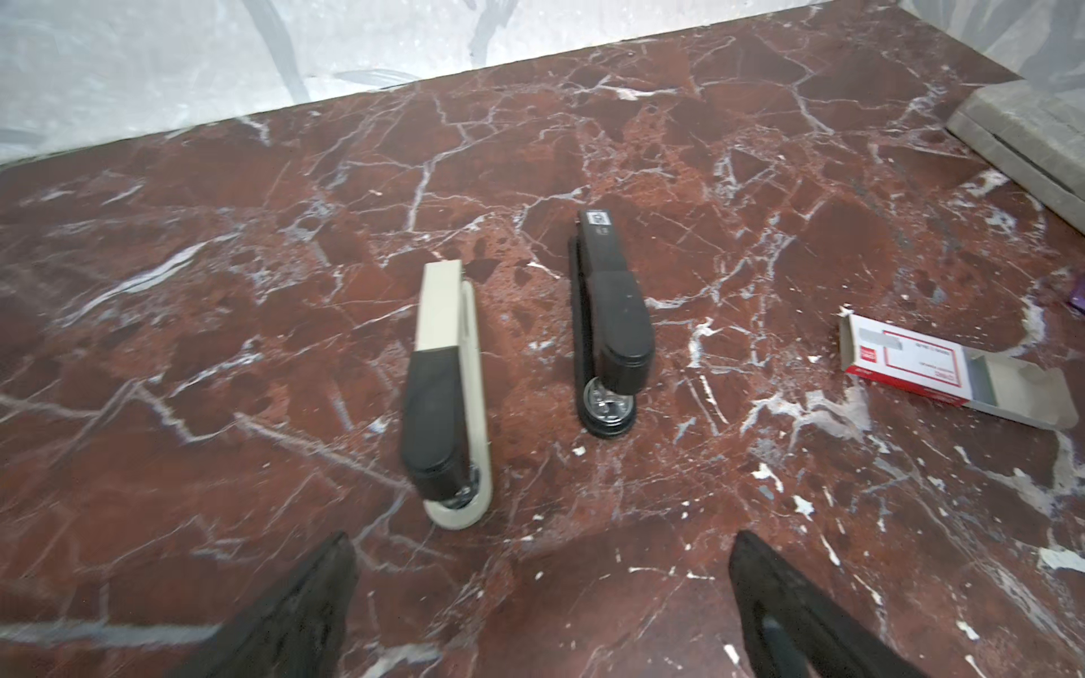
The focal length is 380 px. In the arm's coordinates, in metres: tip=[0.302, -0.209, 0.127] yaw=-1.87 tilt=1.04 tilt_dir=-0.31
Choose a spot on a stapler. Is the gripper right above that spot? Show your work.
Stapler: pixel (612, 323)
Where the gripper would land: (534, 579)
Offset right in the image ≈ 0.039 m
Offset up in the image ≈ 0.101 m
Image right, in the arm's axes = (cos(yaw), sin(yaw)) = (cos(-1.87), sin(-1.87)) = (-0.295, -0.956)
Image up, in the arm's axes = (-sin(yaw), cos(yaw)) = (0.956, -0.295)
Move = offset right × image right + offset up × image up = 0.039 × (-0.295, -0.956) + 0.101 × (0.956, -0.295) = (0.085, -0.067) m
Goal = tip + move = (0.302, -0.209) + (0.085, -0.067) = (0.387, -0.276) m
Length of the move = √(0.085² + (-0.067)²) = 0.108 m
Lined up (within 0.02 m)? 0.108 ≥ 0.02, so no
